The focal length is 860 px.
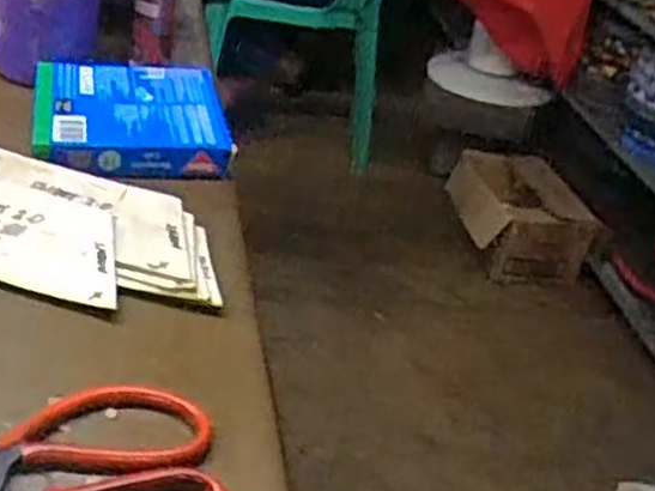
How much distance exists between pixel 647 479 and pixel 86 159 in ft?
3.969

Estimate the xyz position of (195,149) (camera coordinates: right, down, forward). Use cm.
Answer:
(-9.4, -6.9, 60.4)

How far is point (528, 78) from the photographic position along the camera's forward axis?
2105mm

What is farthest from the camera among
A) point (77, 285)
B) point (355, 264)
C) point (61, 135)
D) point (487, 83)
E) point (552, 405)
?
point (487, 83)

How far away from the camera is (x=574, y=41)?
7.031ft

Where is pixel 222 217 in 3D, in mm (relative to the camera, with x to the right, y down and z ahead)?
(-71, -19, 575)

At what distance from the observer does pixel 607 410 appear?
1.571 metres

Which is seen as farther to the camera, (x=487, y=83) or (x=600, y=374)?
(x=487, y=83)

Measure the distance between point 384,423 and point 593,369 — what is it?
40.6cm

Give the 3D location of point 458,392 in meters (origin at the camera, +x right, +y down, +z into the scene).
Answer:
(0.218, 0.252, 1.561)

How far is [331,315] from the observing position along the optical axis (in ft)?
5.467

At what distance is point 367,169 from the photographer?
6.873ft

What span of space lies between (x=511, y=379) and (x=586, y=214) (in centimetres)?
41.6

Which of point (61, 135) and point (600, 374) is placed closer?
point (61, 135)

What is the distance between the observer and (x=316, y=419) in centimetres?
145.6

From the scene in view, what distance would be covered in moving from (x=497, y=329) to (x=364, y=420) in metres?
0.352

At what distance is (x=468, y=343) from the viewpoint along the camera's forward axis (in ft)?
5.346

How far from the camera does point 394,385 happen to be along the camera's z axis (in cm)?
153.8

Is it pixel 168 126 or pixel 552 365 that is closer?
pixel 168 126

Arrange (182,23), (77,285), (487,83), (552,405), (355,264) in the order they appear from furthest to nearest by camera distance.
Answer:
(487,83), (355,264), (552,405), (182,23), (77,285)

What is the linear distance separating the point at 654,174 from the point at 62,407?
149.0cm

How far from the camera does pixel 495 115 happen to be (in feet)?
6.549

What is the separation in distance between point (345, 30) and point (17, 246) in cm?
170.7
